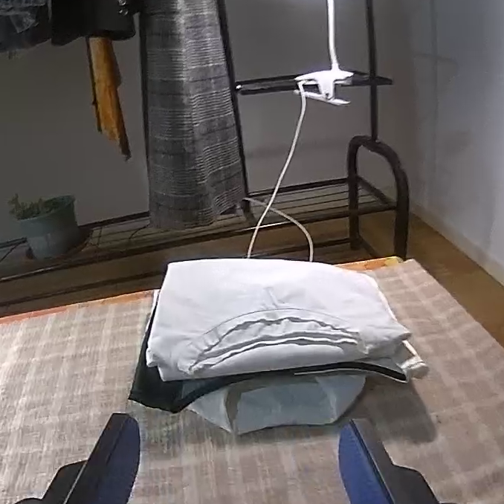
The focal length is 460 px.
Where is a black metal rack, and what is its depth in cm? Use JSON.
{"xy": [9, 268], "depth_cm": 103.7}
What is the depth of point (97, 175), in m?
1.470
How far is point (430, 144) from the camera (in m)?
1.454
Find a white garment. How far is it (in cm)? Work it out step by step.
Position in the image: (232, 315)
Edge pixels: (153, 323), (386, 301)
Span in pixels = √((386 − 153)² + (323 − 301)²) = 234 px
True span ≈ 24.3 cm
Depth = focal length × true span / span in pixels = 460 × 24.3 / 234 = 47.8 cm
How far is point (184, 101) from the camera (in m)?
0.722
